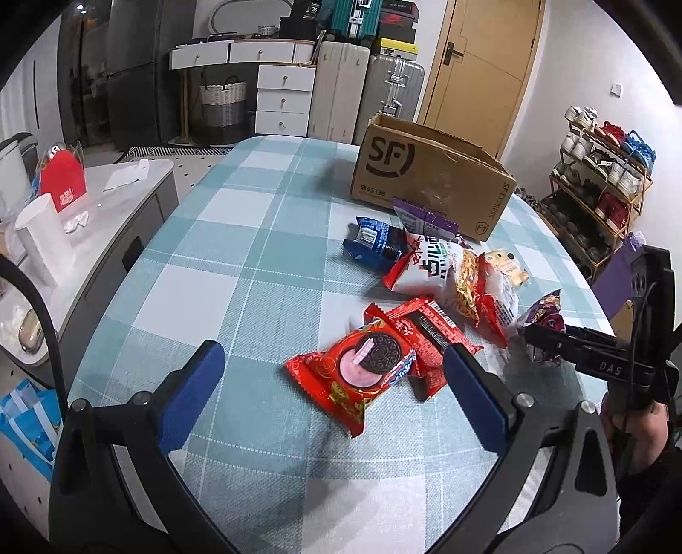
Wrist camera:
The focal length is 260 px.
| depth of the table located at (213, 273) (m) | 0.248 |
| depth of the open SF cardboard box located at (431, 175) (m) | 0.335 |
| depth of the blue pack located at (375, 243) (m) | 0.278 |
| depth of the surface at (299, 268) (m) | 0.275 |
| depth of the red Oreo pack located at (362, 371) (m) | 0.172 |
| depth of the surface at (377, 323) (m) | 0.201 |
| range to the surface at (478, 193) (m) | 0.328 |
